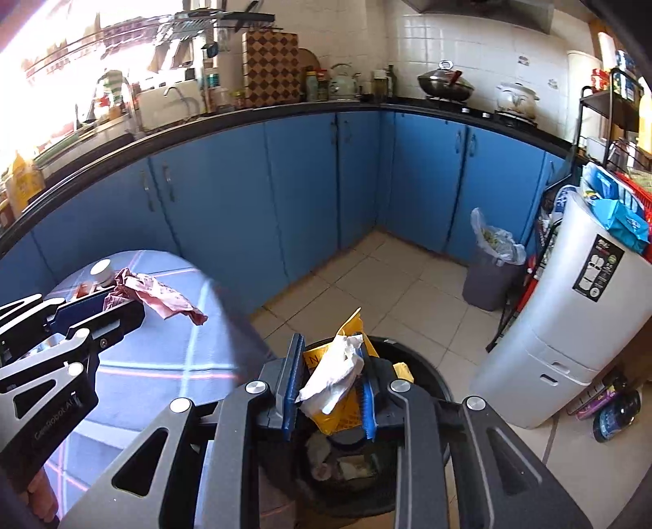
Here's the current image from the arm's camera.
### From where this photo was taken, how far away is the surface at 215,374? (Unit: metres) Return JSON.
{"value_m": 0.195}

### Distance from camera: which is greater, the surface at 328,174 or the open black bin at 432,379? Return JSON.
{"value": "surface at 328,174"}

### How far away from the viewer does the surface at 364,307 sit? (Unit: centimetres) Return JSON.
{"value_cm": 105.6}

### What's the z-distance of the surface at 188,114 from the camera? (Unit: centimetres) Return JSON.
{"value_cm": 78.6}

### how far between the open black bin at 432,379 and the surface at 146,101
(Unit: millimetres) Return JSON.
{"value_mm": 1224}

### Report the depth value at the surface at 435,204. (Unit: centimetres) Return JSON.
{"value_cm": 114.3}

